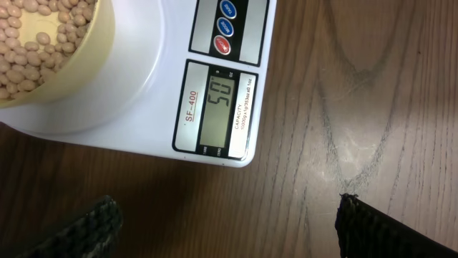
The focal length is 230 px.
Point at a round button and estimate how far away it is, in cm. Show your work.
Position in the image: (223, 28)
Edges: (217, 19), (233, 34)
Apparent span = sqrt((233 - 217)^2 + (34 - 19)^2) = 22 px
Actual span ≈ 1.6 cm
Depth = focal length * actual span / apparent span = 230 * 1.6 / 22 = 16.7 cm
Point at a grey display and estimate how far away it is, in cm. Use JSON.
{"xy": [220, 107], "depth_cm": 17.5}
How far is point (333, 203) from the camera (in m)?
0.197
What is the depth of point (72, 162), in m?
0.183
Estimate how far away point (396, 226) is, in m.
0.070
